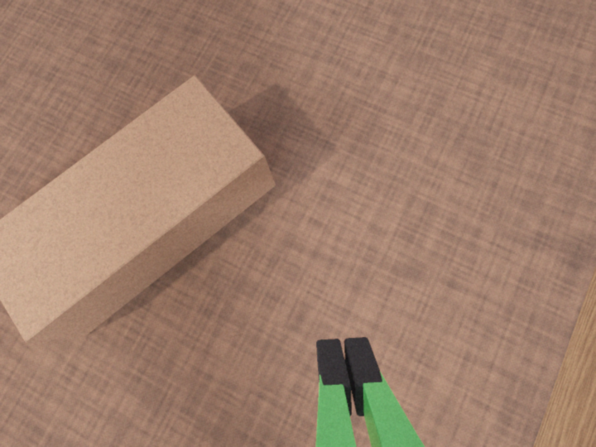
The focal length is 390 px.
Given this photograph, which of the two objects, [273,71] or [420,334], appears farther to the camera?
[273,71]

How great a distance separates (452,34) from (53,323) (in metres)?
0.328

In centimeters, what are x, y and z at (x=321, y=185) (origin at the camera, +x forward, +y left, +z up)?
(27.4, -1.7, 2.6)

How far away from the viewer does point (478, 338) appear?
245 millimetres

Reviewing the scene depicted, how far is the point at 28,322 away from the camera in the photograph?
0.209 m

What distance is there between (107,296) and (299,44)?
0.739 ft

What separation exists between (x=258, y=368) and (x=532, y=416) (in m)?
0.169

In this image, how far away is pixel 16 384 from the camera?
0.844 feet

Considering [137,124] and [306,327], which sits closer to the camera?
[137,124]

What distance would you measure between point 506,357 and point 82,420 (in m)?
0.271

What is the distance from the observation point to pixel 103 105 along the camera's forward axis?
11.77 inches

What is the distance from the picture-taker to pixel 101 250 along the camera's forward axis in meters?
0.216

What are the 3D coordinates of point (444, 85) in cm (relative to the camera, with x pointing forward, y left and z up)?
(28.4, -10.7, 10.1)

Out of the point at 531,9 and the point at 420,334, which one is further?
the point at 531,9

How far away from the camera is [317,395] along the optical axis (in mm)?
244

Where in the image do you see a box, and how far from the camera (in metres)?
(127,214), 0.219 metres

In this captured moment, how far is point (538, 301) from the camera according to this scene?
24.8cm

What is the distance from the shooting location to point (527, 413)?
9.22 inches
